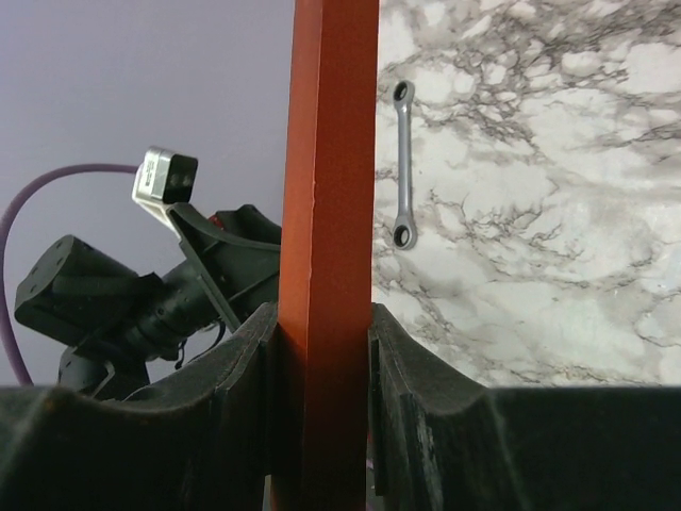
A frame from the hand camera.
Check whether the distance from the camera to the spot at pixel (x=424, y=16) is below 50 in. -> yes
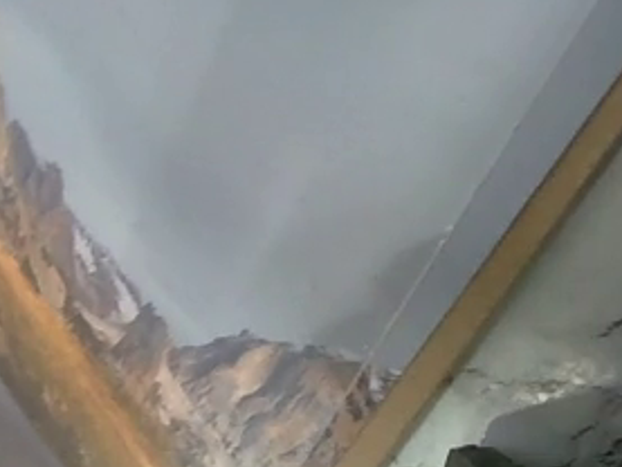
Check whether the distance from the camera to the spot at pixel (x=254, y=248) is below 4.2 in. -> no
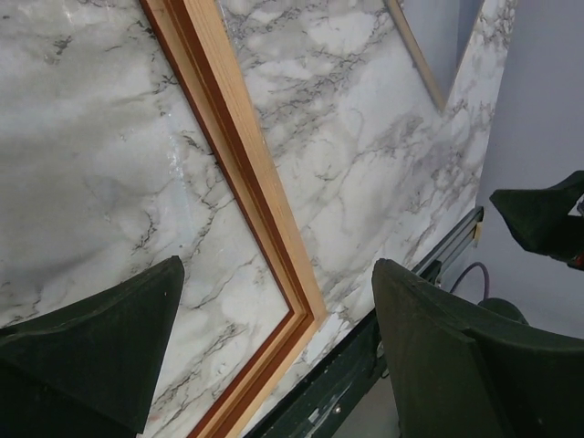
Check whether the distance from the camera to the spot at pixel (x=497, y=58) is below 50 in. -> yes
